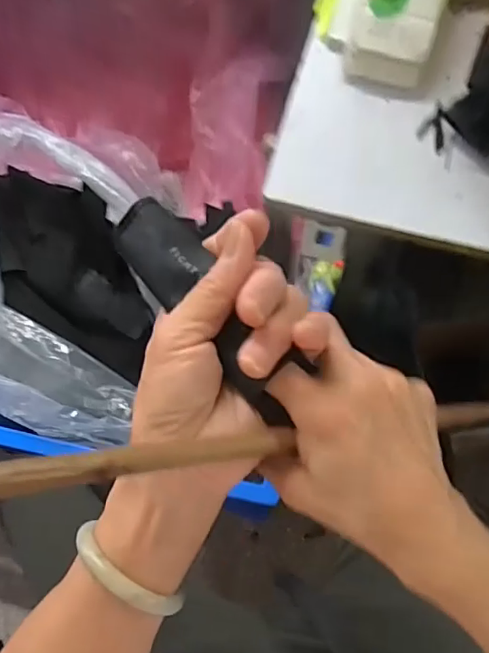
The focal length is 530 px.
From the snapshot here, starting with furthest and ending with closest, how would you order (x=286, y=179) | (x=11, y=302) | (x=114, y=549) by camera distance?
(x=11, y=302), (x=286, y=179), (x=114, y=549)

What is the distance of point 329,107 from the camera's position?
48.6 centimetres

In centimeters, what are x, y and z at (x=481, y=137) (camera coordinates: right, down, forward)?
(17.2, -12.4, 45.4)

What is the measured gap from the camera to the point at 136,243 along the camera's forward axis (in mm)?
268

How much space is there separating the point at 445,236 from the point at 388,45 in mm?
147

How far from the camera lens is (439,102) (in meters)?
0.483

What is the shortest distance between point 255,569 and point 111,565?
786 mm

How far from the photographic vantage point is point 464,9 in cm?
51.8

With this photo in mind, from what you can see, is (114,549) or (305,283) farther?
(305,283)

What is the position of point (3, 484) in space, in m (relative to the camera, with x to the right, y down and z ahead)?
(-0.081, 0.054, 0.167)

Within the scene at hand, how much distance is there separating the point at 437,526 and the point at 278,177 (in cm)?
31.0

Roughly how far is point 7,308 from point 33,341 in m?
0.053

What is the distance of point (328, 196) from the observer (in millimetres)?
458

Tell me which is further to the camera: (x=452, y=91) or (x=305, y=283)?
(x=305, y=283)

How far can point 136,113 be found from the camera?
0.879 m

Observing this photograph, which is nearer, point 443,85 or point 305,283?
point 443,85

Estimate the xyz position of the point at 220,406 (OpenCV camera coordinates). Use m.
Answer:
(-0.012, 0.041, 0.248)

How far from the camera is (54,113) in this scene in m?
0.894

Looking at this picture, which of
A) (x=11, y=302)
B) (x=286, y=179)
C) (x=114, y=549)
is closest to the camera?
(x=114, y=549)

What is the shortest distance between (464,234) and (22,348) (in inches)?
20.96

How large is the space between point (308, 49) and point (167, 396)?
368 millimetres

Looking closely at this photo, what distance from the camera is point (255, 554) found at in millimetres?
943

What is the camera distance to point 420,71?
482mm
